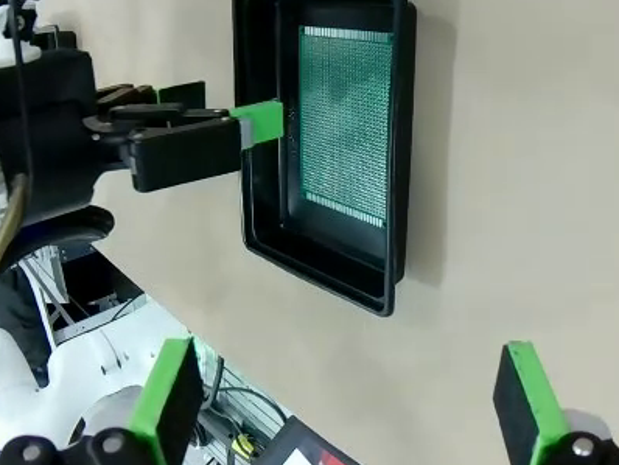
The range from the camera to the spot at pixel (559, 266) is 26 cm.
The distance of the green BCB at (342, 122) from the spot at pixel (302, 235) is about 10 cm.
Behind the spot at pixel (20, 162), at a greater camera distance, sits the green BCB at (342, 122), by 9 cm.
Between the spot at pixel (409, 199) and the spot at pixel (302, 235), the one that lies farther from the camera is the spot at pixel (302, 235).
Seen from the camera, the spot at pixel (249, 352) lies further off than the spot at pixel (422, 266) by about 20 cm.
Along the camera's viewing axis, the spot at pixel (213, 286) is 55 cm out.
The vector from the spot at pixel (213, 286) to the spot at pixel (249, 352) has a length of 7 cm.
